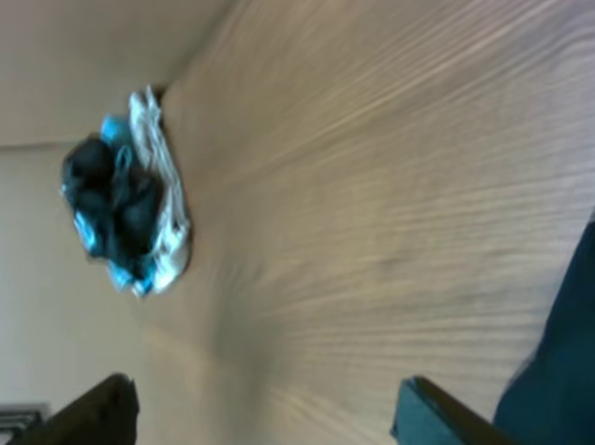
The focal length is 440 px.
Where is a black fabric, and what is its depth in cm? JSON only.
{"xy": [110, 189], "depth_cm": 60.7}
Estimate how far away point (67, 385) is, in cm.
95.3
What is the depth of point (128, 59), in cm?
53.0
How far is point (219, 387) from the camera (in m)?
0.598
